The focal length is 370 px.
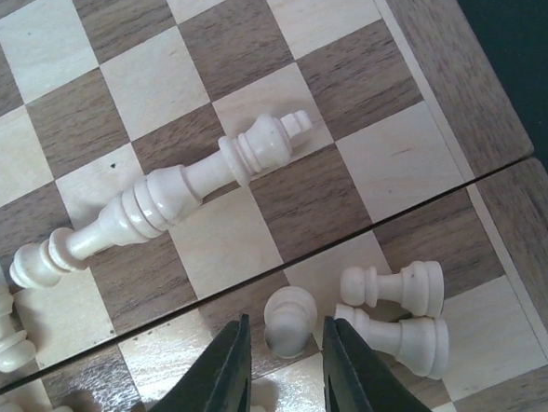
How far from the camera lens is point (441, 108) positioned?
0.370 ft

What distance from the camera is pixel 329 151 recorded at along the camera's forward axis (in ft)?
0.380

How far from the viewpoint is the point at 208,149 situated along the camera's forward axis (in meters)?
0.120

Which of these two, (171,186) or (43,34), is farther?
(43,34)

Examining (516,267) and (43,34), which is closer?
(516,267)

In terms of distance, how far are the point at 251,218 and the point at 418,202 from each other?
0.172 ft

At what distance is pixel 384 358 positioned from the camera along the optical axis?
0.111 m

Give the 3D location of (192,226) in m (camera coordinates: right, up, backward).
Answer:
(-0.027, -0.007, -0.120)

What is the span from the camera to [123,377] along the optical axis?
12.0 cm

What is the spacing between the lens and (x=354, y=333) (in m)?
0.079

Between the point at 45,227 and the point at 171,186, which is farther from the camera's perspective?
the point at 45,227

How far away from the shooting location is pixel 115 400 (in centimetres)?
12.0

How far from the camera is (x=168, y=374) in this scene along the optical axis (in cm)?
11.8

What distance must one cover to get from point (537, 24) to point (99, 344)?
0.192 meters

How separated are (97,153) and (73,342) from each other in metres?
0.065

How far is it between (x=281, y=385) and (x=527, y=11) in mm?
158

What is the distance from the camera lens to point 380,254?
11.3cm

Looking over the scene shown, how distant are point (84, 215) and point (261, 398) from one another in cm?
8.5

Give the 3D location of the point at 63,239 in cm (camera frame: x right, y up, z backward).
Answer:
(-6.4, -1.0, -11.0)

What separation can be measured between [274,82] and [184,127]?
33mm

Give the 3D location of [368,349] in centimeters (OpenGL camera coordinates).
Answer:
(1.9, -2.8, -7.1)
